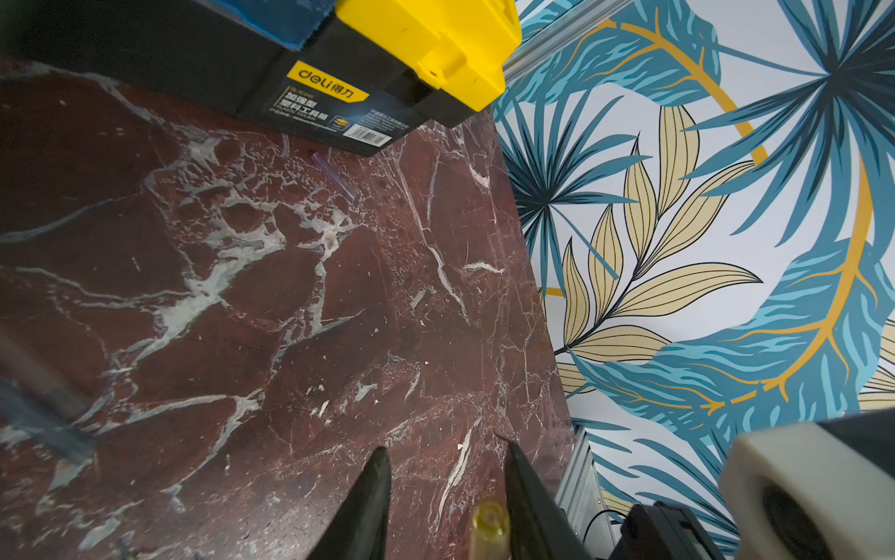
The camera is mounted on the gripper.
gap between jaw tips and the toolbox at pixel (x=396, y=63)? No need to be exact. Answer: 19 cm
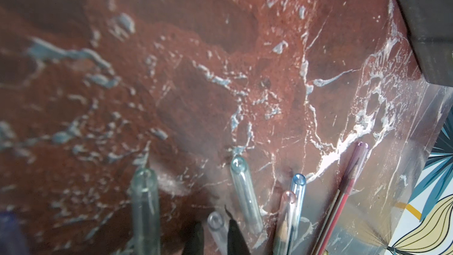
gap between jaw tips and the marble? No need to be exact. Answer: 8 cm
